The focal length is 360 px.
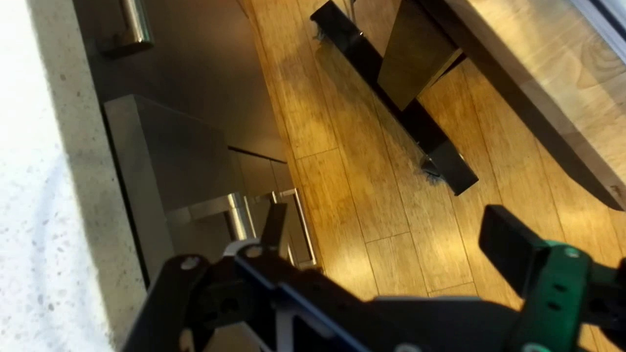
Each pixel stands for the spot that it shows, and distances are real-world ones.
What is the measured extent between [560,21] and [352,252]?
0.82 metres

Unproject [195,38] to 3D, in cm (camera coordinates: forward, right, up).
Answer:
(46.3, -15.5, 17.8)

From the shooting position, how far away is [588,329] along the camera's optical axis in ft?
3.30

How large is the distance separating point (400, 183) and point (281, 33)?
574 mm

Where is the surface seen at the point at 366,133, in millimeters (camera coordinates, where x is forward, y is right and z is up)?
(1064, 151, 128)

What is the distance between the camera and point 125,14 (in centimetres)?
25.1

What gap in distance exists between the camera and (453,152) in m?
0.93

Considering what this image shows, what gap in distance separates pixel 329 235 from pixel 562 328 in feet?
3.25

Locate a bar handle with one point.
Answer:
(239, 217)

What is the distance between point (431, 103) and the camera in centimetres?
105.4

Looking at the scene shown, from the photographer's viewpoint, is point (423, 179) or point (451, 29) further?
point (423, 179)

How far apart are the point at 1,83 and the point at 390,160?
0.95m

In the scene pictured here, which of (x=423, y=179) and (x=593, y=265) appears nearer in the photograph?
(x=593, y=265)

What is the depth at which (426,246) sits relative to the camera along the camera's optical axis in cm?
103.5

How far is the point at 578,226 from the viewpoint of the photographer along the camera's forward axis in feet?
3.30

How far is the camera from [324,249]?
1.06 meters

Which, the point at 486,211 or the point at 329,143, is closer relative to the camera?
the point at 486,211

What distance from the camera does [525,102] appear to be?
366 mm
